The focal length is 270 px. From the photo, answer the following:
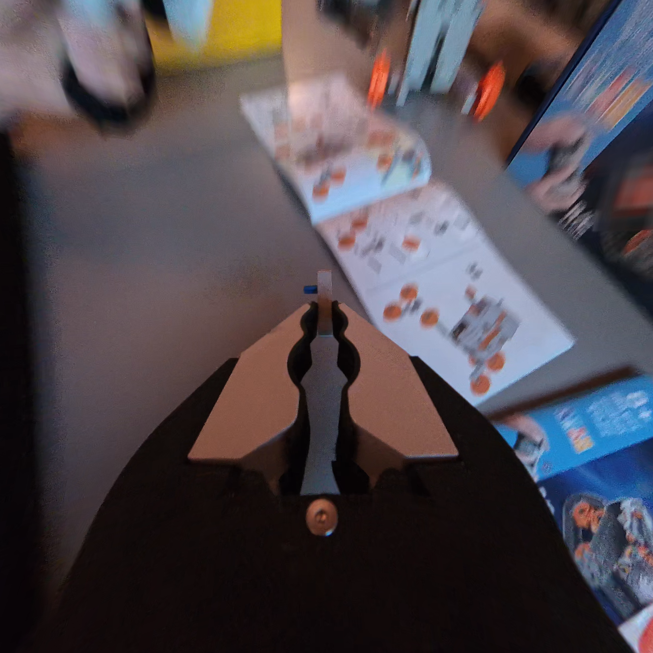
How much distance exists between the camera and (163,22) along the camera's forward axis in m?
0.159

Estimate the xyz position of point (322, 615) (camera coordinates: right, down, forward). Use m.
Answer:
(-0.001, 0.042, 0.040)

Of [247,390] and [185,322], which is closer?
[247,390]

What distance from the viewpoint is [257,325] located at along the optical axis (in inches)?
7.82

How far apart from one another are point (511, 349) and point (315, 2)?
0.541m

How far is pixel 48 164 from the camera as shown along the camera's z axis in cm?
25.2

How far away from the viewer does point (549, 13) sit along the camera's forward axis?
194.5cm

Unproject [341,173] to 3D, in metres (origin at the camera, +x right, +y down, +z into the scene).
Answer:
(0.013, -0.133, 0.239)

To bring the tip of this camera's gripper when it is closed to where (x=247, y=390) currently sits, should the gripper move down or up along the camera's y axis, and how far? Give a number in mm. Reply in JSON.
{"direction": "down", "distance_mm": 32}

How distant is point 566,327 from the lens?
0.679ft

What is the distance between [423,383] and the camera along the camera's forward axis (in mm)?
84

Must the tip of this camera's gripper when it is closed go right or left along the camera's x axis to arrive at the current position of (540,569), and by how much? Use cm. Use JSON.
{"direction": "right", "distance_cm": 3.8}

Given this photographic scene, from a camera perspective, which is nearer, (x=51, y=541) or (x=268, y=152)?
(x=51, y=541)

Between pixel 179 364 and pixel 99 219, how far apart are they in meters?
0.154

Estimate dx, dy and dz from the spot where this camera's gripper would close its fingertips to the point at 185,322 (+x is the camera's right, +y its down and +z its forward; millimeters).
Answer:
(-100, 11, 44)

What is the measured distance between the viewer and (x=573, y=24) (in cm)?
193.6

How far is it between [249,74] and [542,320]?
400 mm

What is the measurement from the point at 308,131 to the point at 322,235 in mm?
130

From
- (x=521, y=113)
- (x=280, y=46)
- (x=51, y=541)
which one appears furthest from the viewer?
(x=280, y=46)

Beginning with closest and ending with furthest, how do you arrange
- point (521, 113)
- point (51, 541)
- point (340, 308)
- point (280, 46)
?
point (340, 308)
point (51, 541)
point (521, 113)
point (280, 46)

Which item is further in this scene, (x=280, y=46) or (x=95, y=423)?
(x=280, y=46)

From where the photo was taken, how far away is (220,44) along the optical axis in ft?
1.040

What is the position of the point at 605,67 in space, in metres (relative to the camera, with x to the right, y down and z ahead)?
(0.188, -0.175, 0.185)

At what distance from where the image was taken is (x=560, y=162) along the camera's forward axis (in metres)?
0.228

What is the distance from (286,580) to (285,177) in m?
0.283

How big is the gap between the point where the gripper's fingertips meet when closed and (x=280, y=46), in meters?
0.392

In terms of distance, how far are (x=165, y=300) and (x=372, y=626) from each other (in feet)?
0.711
